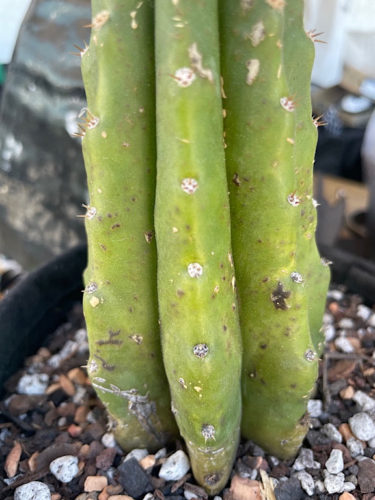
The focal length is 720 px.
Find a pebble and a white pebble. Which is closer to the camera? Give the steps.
Pebble: at (134, 478), depth ≈ 25.5 cm
White pebble: at (33, 384), depth ≈ 31.0 cm
Depths: 25.5 < 31.0
Closer to the camera: pebble
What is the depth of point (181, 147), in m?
0.20
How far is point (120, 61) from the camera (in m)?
0.21
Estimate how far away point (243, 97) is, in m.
0.22
